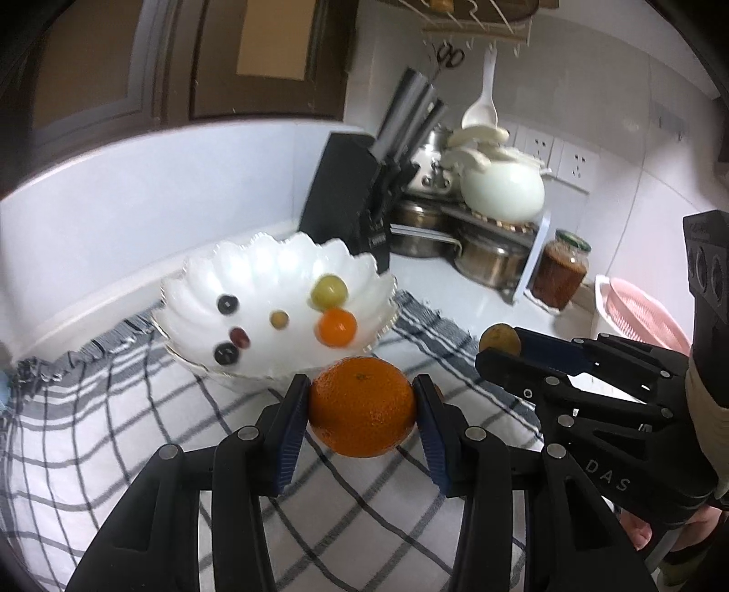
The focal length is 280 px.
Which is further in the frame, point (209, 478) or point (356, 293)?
point (356, 293)

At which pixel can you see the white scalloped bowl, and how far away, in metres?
(255, 269), 0.396 metres

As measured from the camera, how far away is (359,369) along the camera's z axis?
11.2 cm

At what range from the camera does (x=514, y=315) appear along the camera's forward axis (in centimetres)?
43.3

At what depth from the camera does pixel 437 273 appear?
515 mm

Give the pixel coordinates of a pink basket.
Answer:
(638, 313)

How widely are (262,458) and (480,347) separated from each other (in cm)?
13.0

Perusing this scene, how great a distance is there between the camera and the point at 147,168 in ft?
0.839

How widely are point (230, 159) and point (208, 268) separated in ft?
0.571

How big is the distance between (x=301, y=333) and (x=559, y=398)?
0.943ft

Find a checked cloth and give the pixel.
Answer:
(114, 410)

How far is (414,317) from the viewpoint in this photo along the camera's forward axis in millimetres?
394

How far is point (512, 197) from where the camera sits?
1.224 feet

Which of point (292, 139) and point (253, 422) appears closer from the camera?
point (253, 422)

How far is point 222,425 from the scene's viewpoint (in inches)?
8.87

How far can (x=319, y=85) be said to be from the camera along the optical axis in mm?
444

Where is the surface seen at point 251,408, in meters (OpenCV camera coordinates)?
(-0.107, 0.097, 0.248)

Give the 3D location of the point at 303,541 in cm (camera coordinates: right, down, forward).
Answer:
(-4.3, 17.4, 15.3)

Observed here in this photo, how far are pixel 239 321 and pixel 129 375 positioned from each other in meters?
0.164

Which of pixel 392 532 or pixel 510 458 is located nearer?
pixel 510 458
